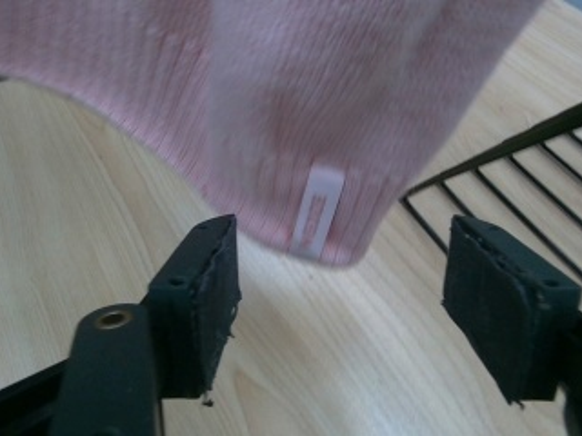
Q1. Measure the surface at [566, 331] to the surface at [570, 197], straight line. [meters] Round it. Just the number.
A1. 0.26

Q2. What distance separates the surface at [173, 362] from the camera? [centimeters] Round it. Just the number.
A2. 7

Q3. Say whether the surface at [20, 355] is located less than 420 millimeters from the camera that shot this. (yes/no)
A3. Yes.

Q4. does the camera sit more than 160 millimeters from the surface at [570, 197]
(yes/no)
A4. Yes.

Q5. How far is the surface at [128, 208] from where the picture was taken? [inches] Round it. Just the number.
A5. 11

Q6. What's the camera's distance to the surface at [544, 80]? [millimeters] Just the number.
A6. 337

